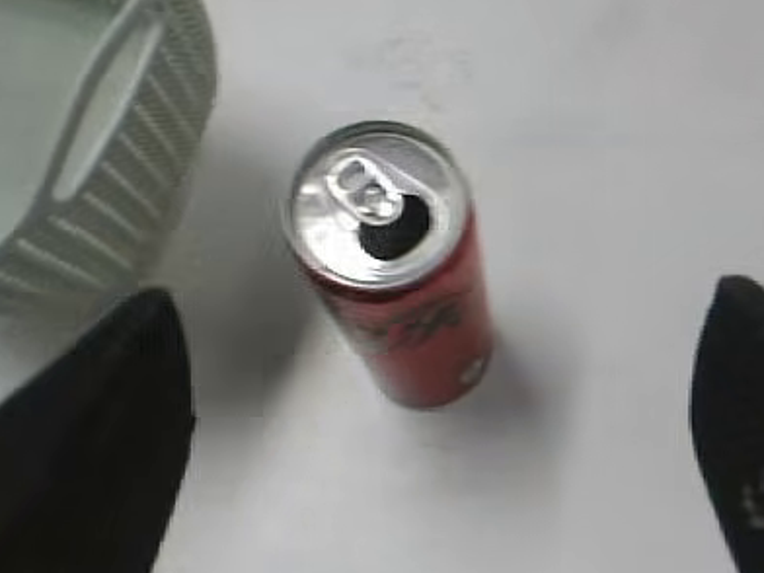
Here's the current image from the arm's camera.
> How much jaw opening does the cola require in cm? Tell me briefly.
The real-world width of the cola is close to 5.0cm.
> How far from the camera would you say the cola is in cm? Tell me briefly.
Along the camera's viewing axis, the cola is 26.4cm out.
